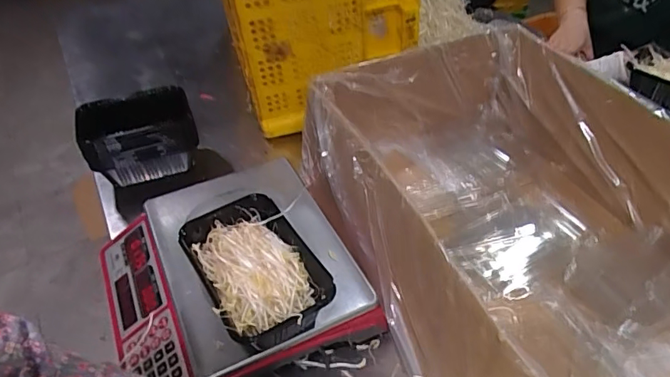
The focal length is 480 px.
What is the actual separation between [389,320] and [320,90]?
0.344 meters

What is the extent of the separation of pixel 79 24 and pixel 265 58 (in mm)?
709

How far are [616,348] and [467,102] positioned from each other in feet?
1.649

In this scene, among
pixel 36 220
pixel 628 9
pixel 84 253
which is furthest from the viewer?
pixel 36 220

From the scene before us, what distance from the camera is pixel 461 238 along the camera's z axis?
2.610 feet

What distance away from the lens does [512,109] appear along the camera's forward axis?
37.85 inches

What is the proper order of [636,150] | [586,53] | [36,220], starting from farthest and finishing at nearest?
[36,220], [586,53], [636,150]

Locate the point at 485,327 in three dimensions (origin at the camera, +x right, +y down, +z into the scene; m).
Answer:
(0.141, 0.130, 0.453)

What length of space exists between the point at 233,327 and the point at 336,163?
285mm

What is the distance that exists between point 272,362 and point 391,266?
0.596 feet

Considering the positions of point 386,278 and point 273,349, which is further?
point 386,278

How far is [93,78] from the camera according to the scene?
110.1 centimetres

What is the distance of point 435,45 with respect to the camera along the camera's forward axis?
0.820 metres

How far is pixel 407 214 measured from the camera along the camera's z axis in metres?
0.569

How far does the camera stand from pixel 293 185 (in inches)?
27.45

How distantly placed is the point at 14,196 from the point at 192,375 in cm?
186.5

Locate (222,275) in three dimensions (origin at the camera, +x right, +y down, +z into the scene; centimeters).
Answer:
(-12.2, 9.4, 52.4)

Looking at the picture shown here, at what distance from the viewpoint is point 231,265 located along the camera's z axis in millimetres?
528

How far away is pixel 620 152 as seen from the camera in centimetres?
75.7

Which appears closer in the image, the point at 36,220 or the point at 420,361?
the point at 420,361

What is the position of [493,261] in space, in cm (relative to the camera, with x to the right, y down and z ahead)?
(23.2, 10.7, 71.0)

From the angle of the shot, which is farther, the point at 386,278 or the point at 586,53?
the point at 586,53

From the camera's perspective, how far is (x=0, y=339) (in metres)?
0.367
